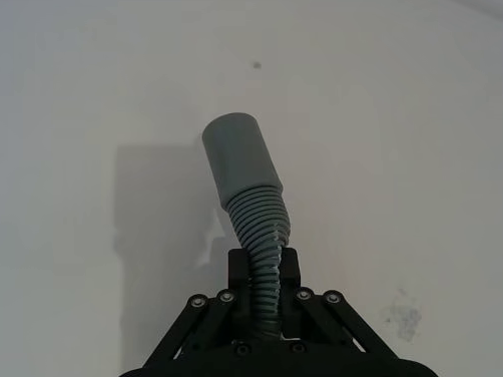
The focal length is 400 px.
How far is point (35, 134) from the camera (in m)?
0.233
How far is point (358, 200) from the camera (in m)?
0.236
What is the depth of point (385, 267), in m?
0.217
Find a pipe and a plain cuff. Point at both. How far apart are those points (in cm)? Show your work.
Pipe: at (261, 225), depth: about 17.3 cm
Plain cuff: at (239, 153), depth: about 18.4 cm
Gap in the image plane: about 3.4 cm
Depth gap = 18.4 - 17.3 = 1.1 cm
Distance = sqrt(gap in the image plane^2 + depth gap^2) = sqrt(3.4^2 + 1.1^2) = 3.6 cm
